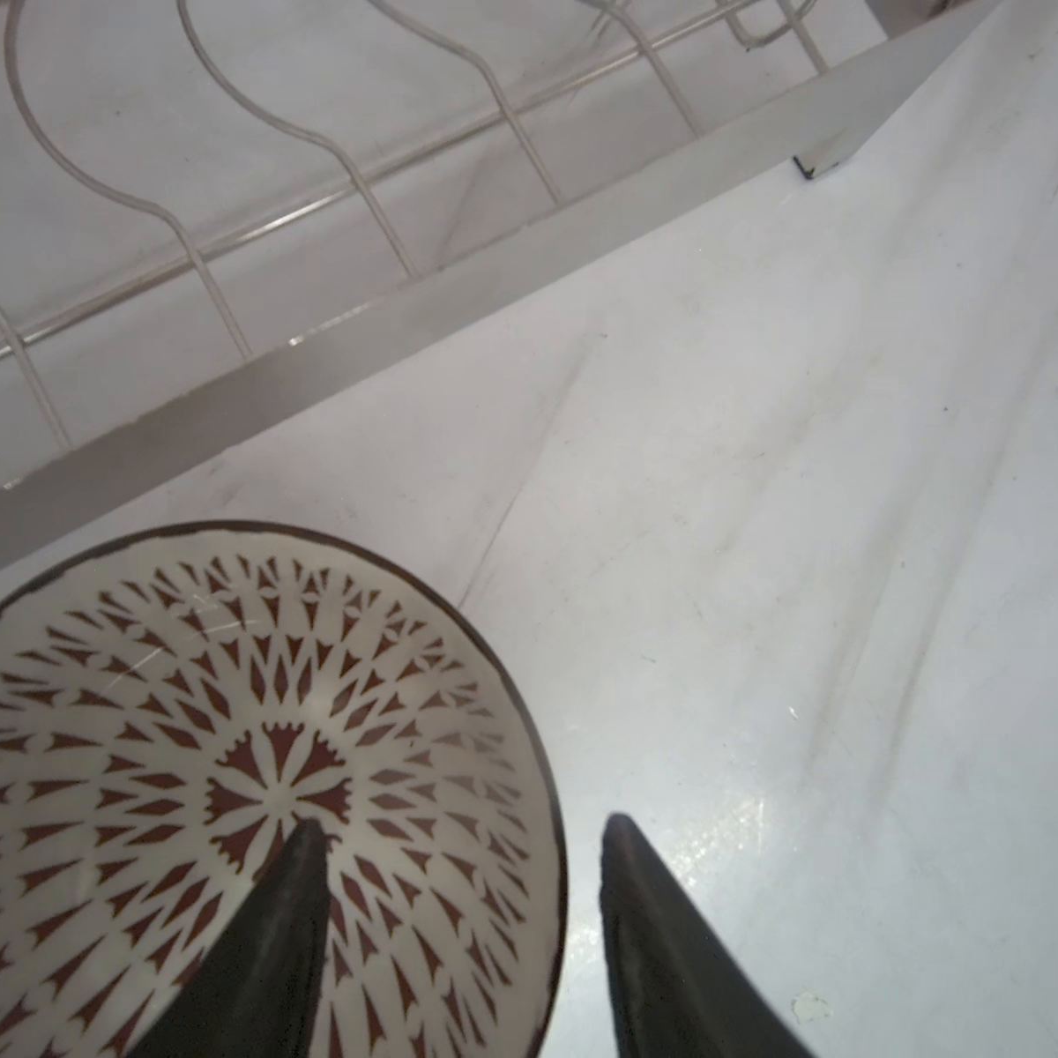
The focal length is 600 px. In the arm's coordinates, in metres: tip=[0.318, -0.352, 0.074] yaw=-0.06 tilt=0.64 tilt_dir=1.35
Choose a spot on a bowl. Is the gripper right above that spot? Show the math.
Bowl: pixel (178, 796)
Where the gripper would land: (441, 763)
Error right in the image ≈ -0.061 m
Error up in the image ≈ -0.002 m
Image right, in the arm's axes = (cos(yaw), sin(yaw)) = (cos(-0.06), sin(-0.06)) = (0.998, -0.060)
Image up, in the arm's axes = (-sin(yaw), cos(yaw)) = (0.060, 0.998)
Move = error right · image right + error up · image up = -0.061 · (0.998, -0.060) + (-0.002) · (0.060, 0.998) = (-0.061, 0.002) m
Target = tip + move = (0.318, -0.352) + (-0.061, 0.002) = (0.257, -0.350) m
Length of the move = √((-0.061)² + 0.002²) = 0.061 m
Lined up (within 0.02 m)? 0.061 ≥ 0.02, so no
